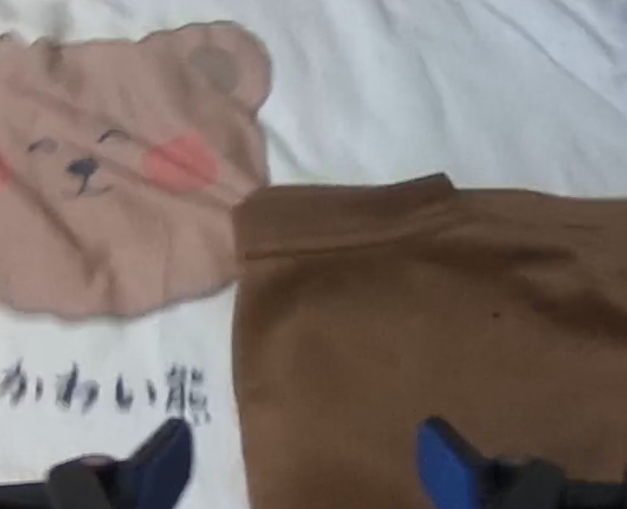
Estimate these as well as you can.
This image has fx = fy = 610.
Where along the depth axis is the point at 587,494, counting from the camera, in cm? That's 8.7 cm.
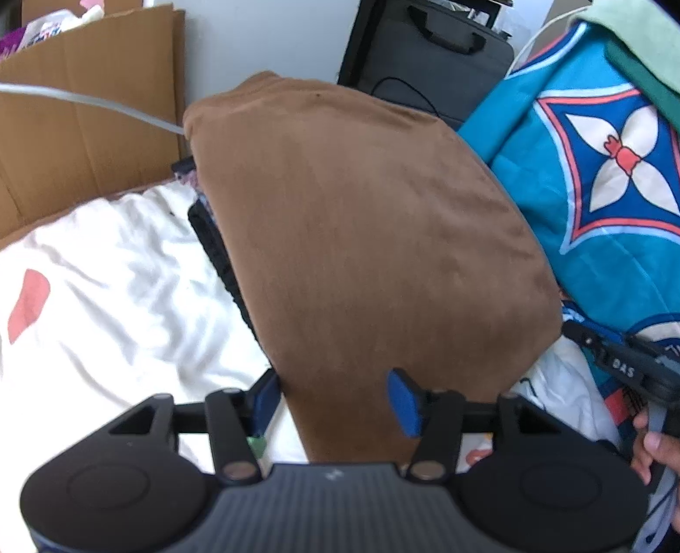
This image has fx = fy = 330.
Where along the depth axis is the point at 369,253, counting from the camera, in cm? That's 17.9 cm.
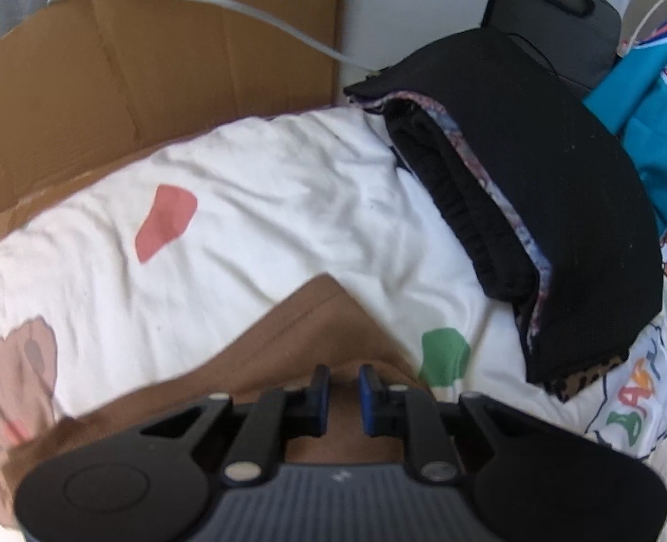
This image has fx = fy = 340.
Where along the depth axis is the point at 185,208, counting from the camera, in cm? That's 25.0 cm.
